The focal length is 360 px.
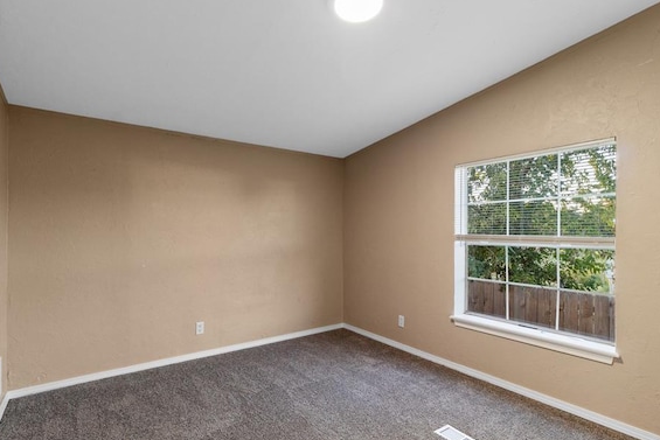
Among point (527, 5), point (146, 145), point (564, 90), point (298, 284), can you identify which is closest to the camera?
point (527, 5)

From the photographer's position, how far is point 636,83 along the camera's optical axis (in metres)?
2.15

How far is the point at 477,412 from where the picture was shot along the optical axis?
2380mm

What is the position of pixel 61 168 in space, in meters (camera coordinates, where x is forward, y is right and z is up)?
(2.92, -2.09, 0.40)

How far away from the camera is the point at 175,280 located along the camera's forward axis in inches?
133

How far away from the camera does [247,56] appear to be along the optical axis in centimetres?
230

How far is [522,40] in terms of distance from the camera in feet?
7.60

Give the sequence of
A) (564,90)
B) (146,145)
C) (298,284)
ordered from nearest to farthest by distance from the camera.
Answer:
(564,90), (146,145), (298,284)

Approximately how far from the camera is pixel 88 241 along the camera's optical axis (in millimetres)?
3000

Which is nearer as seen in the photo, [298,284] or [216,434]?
[216,434]

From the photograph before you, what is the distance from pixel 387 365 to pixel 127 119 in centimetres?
309

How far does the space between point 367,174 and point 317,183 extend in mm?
615

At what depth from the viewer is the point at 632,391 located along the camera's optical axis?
6.90 ft

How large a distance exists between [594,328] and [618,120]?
1.40 meters

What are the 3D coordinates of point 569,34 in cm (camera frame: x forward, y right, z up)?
(230, 155, 120)

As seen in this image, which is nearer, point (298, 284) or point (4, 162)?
point (4, 162)

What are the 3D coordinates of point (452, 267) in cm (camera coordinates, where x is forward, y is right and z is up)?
(317, 110, -43)

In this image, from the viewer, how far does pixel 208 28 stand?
2011 millimetres

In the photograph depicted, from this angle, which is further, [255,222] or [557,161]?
[255,222]

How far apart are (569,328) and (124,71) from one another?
3507 mm

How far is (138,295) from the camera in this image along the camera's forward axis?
3.20m

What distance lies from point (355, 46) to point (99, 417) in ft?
9.55

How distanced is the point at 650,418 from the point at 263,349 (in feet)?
10.1
